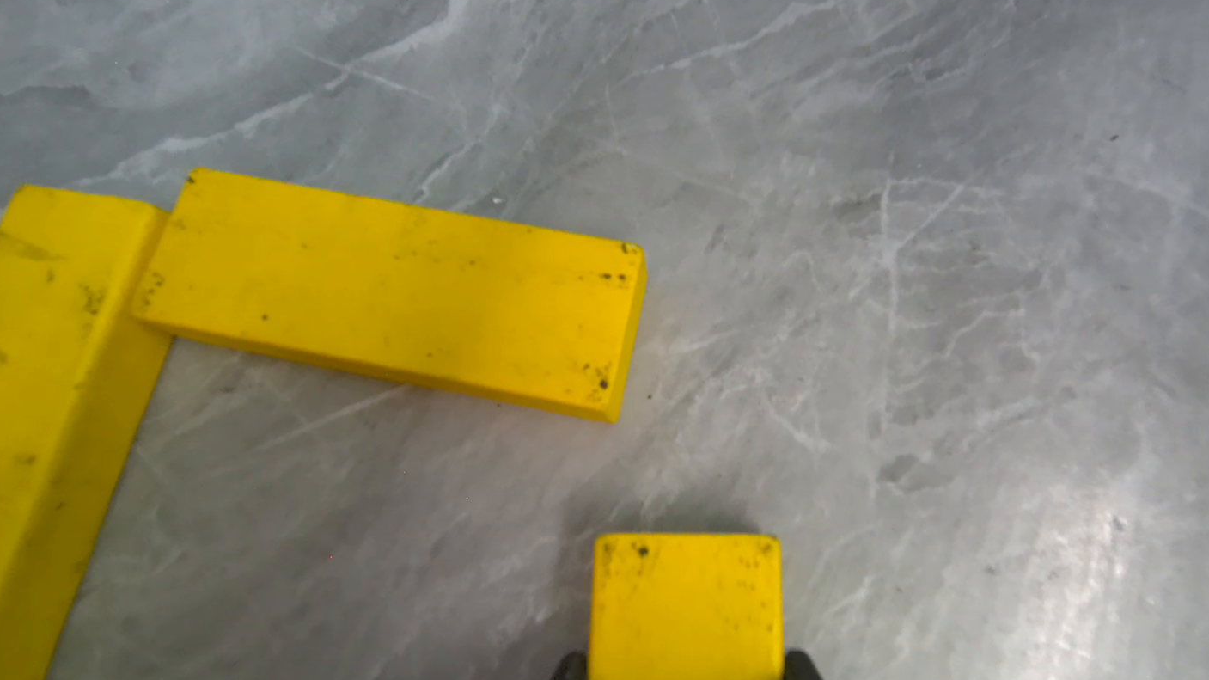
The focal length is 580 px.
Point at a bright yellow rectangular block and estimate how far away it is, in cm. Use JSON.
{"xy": [359, 284], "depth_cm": 10.5}
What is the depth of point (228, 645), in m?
0.104
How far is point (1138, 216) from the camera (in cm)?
12.1
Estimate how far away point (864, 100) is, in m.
0.129
